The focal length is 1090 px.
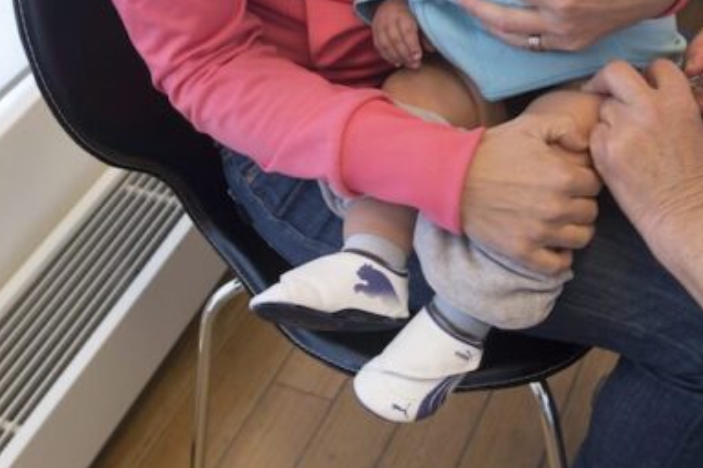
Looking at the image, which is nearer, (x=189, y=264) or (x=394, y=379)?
(x=394, y=379)

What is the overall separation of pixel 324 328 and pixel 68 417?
2.26 ft

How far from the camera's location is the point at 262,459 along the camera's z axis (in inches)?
68.8

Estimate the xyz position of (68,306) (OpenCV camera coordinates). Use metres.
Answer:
(-0.44, 0.11, 1.71)

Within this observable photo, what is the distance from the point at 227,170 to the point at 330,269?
0.26 meters

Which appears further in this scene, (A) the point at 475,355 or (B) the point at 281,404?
(B) the point at 281,404

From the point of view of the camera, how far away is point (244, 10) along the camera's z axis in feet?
3.64

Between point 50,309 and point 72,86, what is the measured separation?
67 cm

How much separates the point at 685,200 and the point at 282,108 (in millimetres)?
385

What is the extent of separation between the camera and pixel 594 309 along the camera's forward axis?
1.08 m

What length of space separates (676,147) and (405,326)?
1.07ft

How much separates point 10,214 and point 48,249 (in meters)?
0.09

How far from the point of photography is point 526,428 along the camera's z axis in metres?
1.75

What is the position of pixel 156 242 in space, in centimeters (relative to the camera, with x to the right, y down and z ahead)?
(-32, 1, 182)

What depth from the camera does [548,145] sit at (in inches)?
41.2

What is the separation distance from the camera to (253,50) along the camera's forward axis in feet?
3.63

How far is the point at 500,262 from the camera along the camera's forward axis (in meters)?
1.02

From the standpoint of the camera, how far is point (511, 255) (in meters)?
1.00

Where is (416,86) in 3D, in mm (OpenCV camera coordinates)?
(70, -159, 1164)

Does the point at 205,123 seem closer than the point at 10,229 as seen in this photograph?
Yes

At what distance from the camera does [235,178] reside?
4.11 feet
